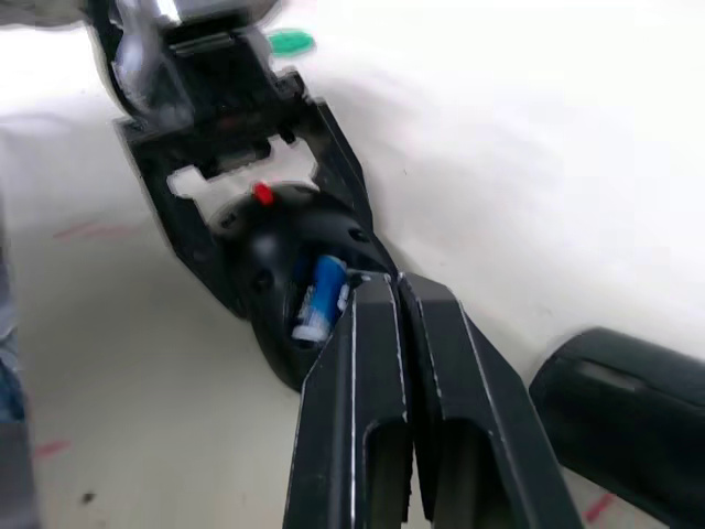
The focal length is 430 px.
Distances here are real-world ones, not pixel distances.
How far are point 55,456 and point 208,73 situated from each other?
0.489 ft

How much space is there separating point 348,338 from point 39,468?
0.141 m

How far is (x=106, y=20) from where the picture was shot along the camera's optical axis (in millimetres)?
187

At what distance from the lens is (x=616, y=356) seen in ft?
0.441

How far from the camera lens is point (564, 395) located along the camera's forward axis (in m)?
0.130

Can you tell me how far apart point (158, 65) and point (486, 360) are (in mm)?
164

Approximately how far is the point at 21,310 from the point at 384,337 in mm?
197

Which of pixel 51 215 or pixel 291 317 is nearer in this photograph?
pixel 291 317

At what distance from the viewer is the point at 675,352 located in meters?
0.140

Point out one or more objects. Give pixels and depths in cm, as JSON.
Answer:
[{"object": "blue-and-white battery", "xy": [317, 294], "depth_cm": 15.3}]

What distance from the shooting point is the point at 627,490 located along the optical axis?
4.45 inches

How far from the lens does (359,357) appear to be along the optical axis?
6.4 centimetres

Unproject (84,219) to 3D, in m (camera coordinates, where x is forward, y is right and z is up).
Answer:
(0.227, -0.144, 0.021)

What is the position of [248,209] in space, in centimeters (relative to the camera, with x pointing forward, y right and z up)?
(18.5, -4.5, 2.1)

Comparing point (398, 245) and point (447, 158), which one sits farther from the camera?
point (447, 158)

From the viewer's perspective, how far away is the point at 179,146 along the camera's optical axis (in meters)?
0.178

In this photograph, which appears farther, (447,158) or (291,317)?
(447,158)

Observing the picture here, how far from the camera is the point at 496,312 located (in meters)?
0.163
